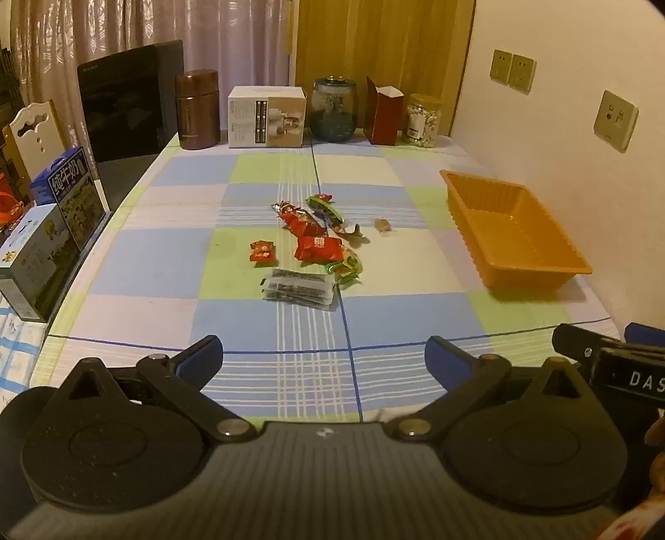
Along the viewing axis, the spot at x=462, y=84 lies beyond the spot at x=403, y=283 by 37 cm.
The vector from the spot at x=129, y=362 to the spot at x=402, y=69 has a length of 91 cm.
The spot at x=155, y=231 has a depth from the camera of 44 cm.
